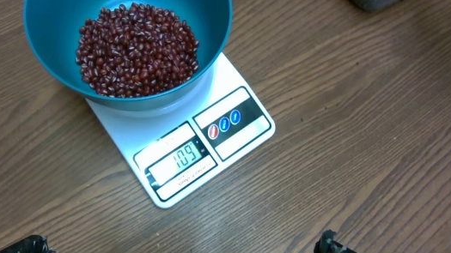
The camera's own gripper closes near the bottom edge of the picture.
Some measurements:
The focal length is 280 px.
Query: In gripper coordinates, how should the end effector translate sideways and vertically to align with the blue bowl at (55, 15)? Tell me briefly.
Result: Shift 11.6 cm to the left and 7.4 cm up.
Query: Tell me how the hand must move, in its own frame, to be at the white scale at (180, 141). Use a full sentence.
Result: Go 0.4 cm to the left, 4.1 cm down and 19.0 cm forward.
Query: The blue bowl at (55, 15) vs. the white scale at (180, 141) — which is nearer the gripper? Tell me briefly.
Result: That's the white scale.
